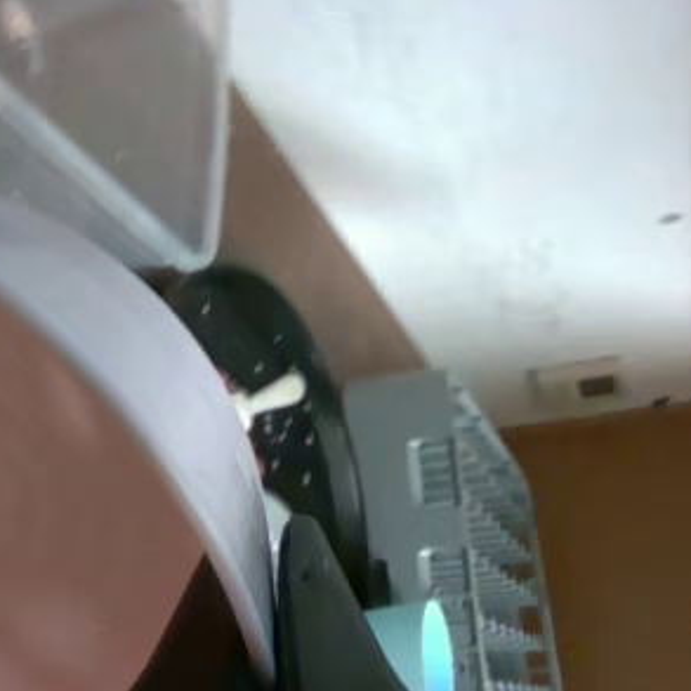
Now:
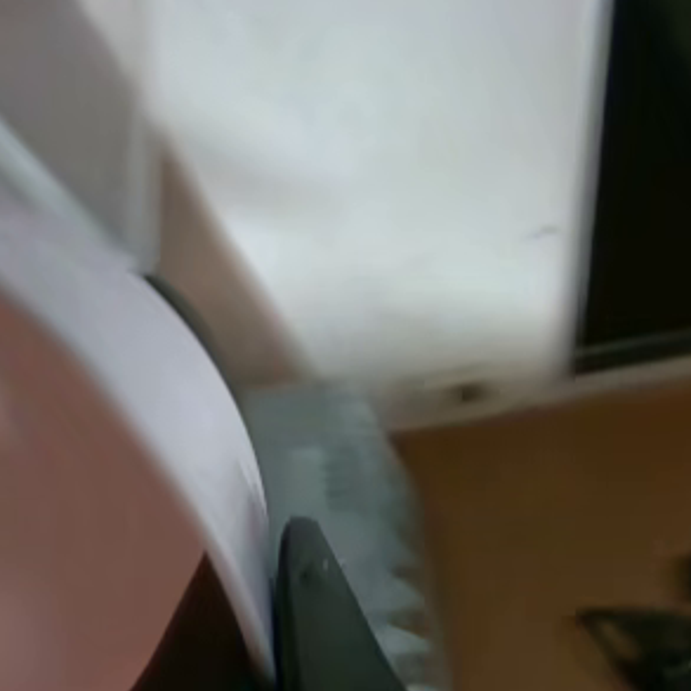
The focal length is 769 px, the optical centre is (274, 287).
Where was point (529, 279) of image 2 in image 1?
[656, 269]
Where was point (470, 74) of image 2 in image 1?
[578, 59]
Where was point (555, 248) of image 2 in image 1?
[683, 236]
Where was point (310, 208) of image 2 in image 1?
[418, 200]
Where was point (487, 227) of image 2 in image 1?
[606, 215]
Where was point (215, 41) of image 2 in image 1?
[316, 40]
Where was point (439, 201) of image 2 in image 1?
[553, 190]
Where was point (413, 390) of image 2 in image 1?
[536, 383]
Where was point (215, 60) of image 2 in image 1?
[317, 58]
